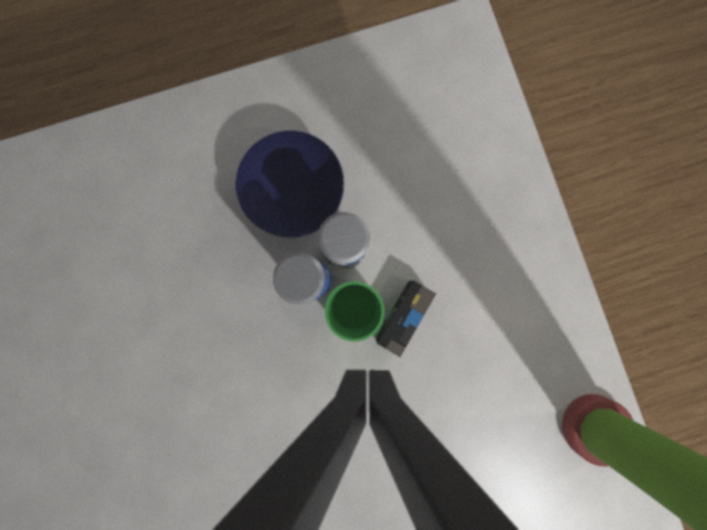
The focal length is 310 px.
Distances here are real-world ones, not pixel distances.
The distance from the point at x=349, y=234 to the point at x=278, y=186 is 19 cm.
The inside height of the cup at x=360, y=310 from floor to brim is 7 cm.
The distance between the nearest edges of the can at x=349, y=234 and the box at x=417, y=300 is 7 cm.
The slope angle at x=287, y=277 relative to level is 0 deg.
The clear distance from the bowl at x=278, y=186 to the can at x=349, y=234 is 1 cm.
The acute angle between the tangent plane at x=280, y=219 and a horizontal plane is 41 deg.
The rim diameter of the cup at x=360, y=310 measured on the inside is 6 cm.
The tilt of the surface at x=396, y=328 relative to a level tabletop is 0 deg.
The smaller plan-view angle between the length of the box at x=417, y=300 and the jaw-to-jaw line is 60 deg.
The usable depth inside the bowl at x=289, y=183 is 6 cm.
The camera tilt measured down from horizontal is 87 deg.
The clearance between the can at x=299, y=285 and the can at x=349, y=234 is 1 cm.
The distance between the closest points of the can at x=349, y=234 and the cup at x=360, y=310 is 2 cm.
